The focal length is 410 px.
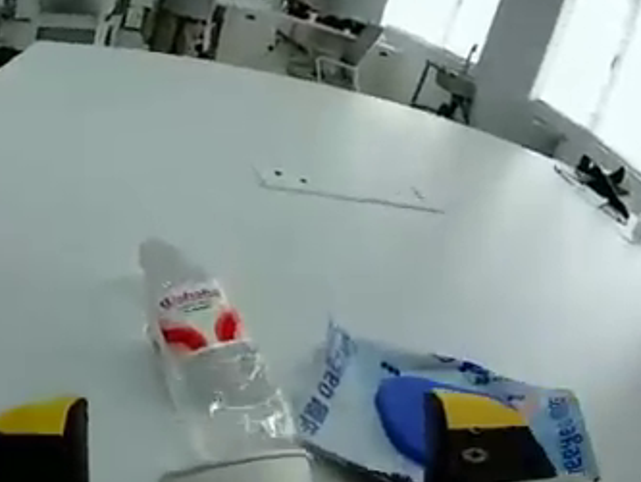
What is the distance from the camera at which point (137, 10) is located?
249.3 centimetres

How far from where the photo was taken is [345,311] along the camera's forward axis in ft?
1.132

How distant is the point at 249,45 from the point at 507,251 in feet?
9.758

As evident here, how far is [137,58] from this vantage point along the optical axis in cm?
76.3

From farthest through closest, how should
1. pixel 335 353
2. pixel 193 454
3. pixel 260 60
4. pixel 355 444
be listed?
pixel 260 60 > pixel 335 353 > pixel 355 444 > pixel 193 454

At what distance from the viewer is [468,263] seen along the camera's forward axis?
0.494m

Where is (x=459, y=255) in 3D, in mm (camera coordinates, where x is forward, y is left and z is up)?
(500, -178, -20)

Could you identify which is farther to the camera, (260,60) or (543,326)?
(260,60)

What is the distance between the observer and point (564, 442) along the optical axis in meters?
0.213

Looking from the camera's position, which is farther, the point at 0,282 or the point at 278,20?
the point at 278,20

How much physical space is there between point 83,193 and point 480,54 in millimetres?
3451

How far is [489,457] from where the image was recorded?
0.074 m

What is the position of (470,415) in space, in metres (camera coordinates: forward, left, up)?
(0.092, -0.040, -0.044)

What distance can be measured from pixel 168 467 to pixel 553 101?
307.6 cm

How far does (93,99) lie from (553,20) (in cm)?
304.5

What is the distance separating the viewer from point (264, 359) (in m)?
0.274

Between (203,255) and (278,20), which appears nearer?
(203,255)

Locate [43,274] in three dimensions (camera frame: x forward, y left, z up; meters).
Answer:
(0.251, 0.205, -0.028)

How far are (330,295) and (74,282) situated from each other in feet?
0.697

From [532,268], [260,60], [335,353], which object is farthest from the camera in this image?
[260,60]

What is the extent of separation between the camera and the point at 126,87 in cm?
59.6

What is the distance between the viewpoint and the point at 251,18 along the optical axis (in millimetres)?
2817

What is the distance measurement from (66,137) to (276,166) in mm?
274
